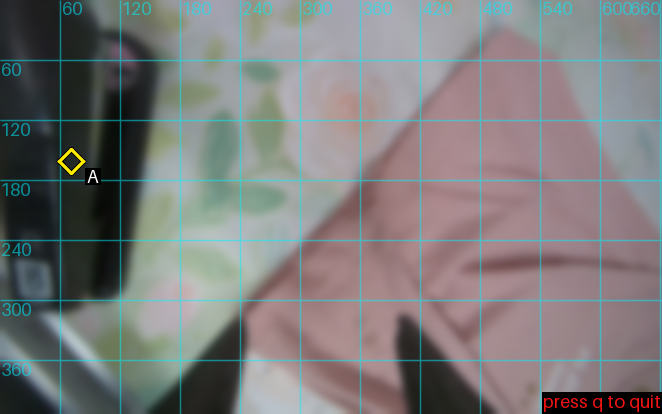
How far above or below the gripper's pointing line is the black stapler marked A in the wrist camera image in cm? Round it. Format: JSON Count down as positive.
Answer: {"down_cm": -5}
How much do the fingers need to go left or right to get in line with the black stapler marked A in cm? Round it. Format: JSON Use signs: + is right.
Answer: {"right_cm": -12}
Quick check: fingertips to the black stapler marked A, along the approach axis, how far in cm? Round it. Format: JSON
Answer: {"value_cm": 5}
